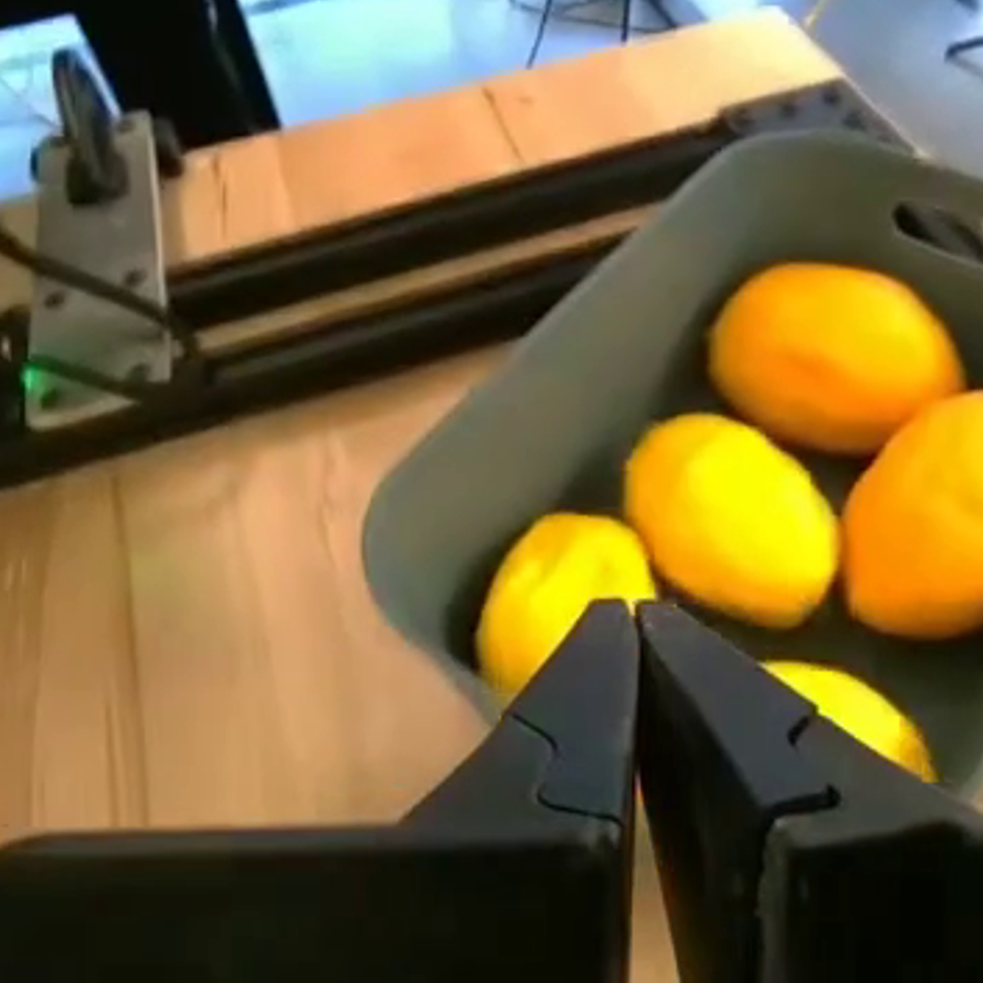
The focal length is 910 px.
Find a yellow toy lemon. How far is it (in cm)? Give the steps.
Position in the image: (725, 508)
Endpoints: (639, 446), (824, 594)
Size in the image = √((824 − 639)² + (594 − 446)²) = 237 px
Physical size ≈ 6.3 cm
Depth = focal length × physical size / size in the image = 910 × 6.3 / 237 = 24.2 cm
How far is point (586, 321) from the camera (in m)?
0.244
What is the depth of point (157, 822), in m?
0.247
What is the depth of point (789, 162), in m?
0.279
